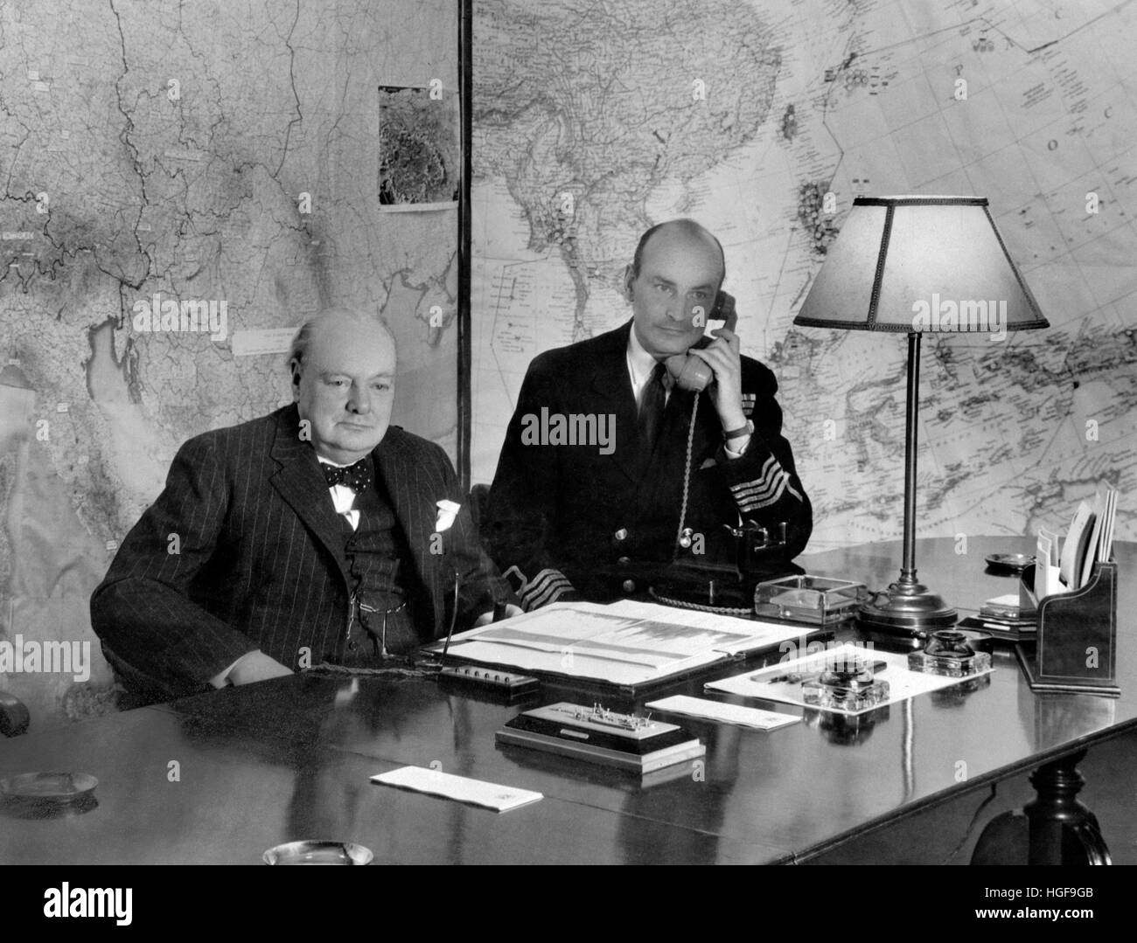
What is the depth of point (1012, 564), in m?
3.011
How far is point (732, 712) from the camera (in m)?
1.900
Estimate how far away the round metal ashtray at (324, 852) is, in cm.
136.5
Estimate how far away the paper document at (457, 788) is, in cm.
157.2
